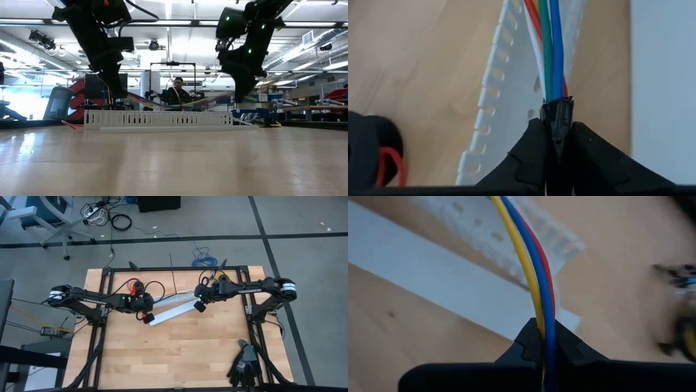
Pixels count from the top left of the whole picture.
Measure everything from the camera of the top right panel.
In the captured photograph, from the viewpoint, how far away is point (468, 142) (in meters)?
0.212

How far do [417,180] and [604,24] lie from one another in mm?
199

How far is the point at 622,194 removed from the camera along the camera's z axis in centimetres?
5.5

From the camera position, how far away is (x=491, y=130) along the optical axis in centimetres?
19.6

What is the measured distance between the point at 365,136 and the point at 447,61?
0.281 feet

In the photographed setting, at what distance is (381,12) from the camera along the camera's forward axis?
0.263 metres

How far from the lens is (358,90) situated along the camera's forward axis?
25.3 centimetres

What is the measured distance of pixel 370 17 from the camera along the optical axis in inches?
10.47

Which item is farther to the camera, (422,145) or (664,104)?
(422,145)

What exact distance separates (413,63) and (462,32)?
0.054 metres

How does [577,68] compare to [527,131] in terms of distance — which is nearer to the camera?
[527,131]

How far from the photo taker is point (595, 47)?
19.7 centimetres

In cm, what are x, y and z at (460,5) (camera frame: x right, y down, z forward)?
(-5.7, -8.6, 23.9)

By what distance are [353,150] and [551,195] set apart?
175 millimetres

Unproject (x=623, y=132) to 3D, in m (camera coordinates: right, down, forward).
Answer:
(0.073, 0.025, 0.180)

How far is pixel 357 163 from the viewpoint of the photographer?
0.647 feet

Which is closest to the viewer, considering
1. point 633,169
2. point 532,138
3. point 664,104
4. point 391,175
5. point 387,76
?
point 633,169
